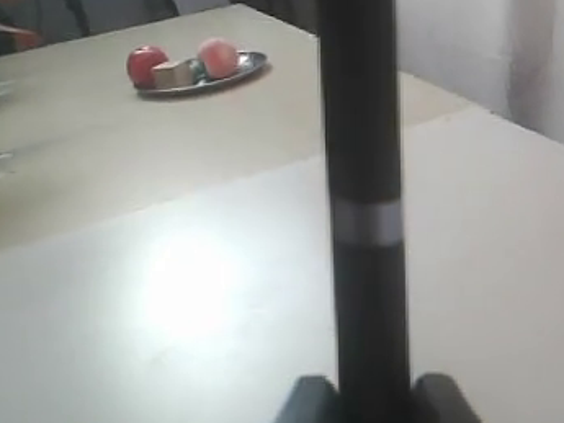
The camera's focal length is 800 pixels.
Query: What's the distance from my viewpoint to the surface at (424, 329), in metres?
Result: about 0.654 metres
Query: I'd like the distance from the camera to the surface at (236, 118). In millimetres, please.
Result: about 1370 millimetres
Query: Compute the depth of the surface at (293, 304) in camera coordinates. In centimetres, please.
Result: about 74.0 centimetres
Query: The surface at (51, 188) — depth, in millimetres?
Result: about 1214 millimetres
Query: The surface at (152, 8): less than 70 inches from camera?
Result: no
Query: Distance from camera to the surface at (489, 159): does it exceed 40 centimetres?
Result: yes
